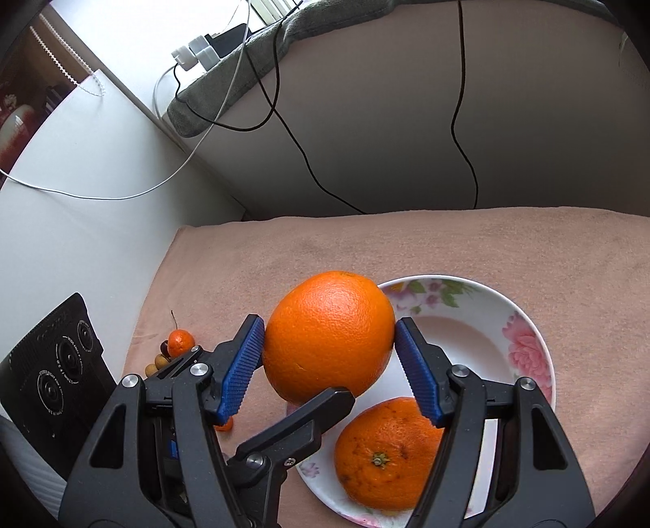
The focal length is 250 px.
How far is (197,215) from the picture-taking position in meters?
0.483

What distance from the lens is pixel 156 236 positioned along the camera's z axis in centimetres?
40.1

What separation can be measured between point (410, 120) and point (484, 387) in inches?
11.43

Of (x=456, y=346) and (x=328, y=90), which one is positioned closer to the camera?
(x=456, y=346)

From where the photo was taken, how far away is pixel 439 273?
183mm

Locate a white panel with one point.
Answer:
[81,244]

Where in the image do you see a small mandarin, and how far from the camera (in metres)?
(181, 340), 0.255 metres

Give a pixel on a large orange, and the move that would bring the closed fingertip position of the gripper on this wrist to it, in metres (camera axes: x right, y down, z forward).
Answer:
(328,335), offset (0.000, -0.001, -0.022)

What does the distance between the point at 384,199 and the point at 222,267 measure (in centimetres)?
27.5

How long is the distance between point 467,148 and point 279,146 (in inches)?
10.82

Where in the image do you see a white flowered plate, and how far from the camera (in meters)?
(479, 324), 0.133 meters

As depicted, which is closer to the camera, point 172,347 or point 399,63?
point 399,63

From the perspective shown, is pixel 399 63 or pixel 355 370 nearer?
pixel 355 370

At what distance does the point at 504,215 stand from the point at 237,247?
310 mm

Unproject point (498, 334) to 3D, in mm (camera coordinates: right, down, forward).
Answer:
(106, 48, 122)

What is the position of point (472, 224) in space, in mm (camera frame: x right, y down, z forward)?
(125, -28, 188)

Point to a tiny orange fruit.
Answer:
[226, 426]

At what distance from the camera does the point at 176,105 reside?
12.46 inches

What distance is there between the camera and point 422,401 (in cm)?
7.6

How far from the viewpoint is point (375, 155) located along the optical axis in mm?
326

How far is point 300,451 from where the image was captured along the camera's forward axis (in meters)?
0.073

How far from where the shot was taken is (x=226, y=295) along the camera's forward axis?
28.2cm
